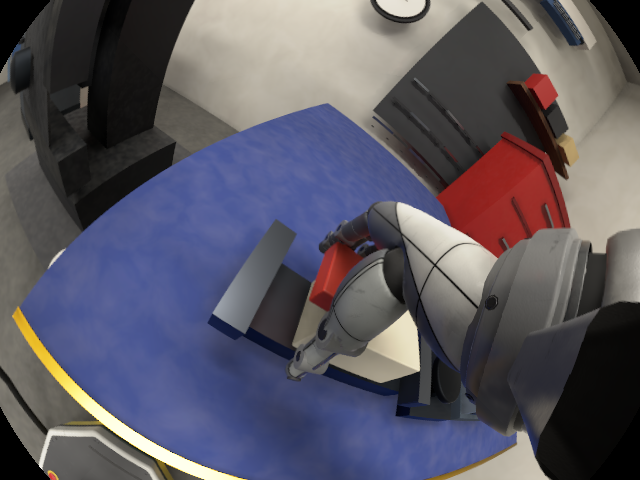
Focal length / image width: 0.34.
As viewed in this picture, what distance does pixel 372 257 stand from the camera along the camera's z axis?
0.09 metres

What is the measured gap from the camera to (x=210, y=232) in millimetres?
265

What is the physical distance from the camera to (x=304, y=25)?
1171 mm

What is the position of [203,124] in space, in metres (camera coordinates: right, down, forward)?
(-1.129, -1.120, 1.692)

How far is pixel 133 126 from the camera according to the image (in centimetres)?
76.2

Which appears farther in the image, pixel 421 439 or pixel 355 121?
pixel 355 121

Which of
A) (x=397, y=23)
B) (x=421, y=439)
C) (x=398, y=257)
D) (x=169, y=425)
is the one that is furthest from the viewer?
(x=397, y=23)

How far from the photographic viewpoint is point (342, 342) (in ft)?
0.32

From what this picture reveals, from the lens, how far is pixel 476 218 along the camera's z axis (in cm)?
100.0

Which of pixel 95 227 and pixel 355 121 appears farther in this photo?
pixel 355 121

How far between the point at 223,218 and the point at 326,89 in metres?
1.76

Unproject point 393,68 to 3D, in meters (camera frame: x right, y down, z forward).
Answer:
(0.583, -1.360, 1.279)

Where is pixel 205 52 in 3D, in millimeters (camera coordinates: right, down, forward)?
(-1166, -1910, 1405)

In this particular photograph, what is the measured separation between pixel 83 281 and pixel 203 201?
201 mm

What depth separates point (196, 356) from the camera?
0.17 m

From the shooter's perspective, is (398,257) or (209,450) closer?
(398,257)

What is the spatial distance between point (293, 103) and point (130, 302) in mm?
1982

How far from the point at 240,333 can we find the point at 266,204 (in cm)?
24.4

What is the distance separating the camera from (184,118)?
158.1cm

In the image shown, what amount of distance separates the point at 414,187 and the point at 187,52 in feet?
8.60

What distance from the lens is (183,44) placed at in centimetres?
133.2

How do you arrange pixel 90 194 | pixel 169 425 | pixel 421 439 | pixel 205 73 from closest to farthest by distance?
pixel 169 425 < pixel 421 439 < pixel 90 194 < pixel 205 73

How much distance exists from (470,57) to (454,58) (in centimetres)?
13.7
